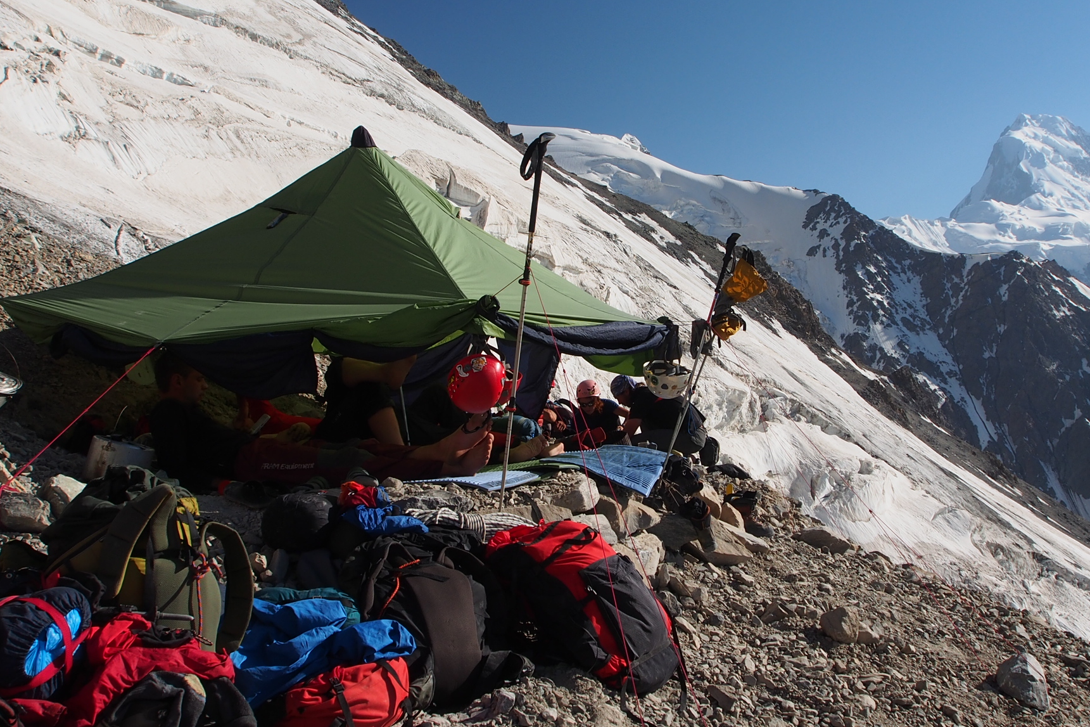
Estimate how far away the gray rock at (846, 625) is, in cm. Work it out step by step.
Endpoints: (823, 633), (878, 633)
True size ~ 37.3 cm
Size in the image = 878 - 823 = 55 px
Focal length ~ 760 px
Distance = focal length * true size / size in the image = 760 * 37.3 / 55 = 515.4 cm
